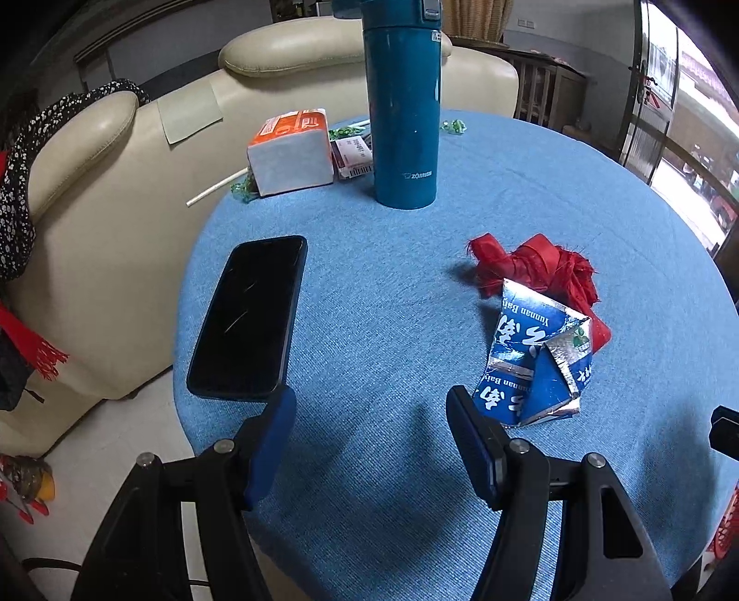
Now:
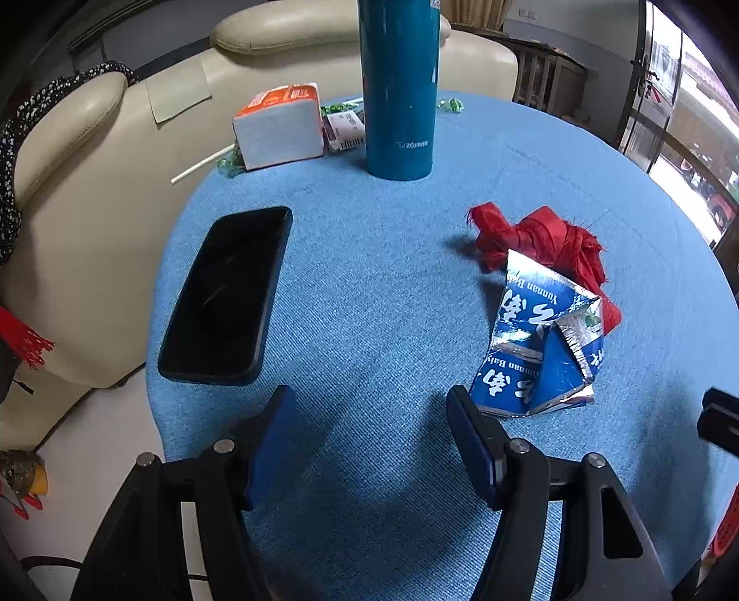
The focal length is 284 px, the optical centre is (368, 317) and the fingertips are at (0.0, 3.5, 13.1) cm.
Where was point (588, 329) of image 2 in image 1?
[576, 348]
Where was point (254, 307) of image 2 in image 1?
[276, 332]
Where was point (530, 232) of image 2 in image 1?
[525, 260]
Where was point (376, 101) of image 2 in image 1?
[382, 131]
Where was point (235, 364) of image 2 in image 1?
[261, 383]
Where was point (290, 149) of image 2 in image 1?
[302, 176]
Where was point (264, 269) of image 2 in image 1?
[284, 296]
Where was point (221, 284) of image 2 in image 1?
[244, 309]
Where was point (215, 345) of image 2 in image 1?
[241, 366]
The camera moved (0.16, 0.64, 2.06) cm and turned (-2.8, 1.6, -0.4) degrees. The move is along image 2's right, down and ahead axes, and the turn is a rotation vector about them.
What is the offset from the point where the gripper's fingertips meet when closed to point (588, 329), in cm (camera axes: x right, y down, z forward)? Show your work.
Match in image 1: (576, 348)
Lens distortion: too large to triangulate
Estimated depth: about 11.8 cm
Right of the camera: about 11.8 cm
Down from the camera: about 0.6 cm
Offset = (right, down, depth) - fingertips = (11.8, 0.6, 11.8) - (0.0, 3.5, 13.1) = (11.8, -2.9, -1.3) cm
Between the fingers? no
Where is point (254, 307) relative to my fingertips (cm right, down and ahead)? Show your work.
Match in image 1: (276, 332)
Lens distortion: too large to triangulate
Estimated depth: about 15.5 cm
Right of the camera: about -6.6 cm
Down from the camera: about -0.6 cm
Offset = (right, down, depth) - fingertips = (-6.6, -0.6, 15.5) - (0.0, 3.5, 13.1) = (-6.6, -4.1, 2.4) cm
Between the fingers? no
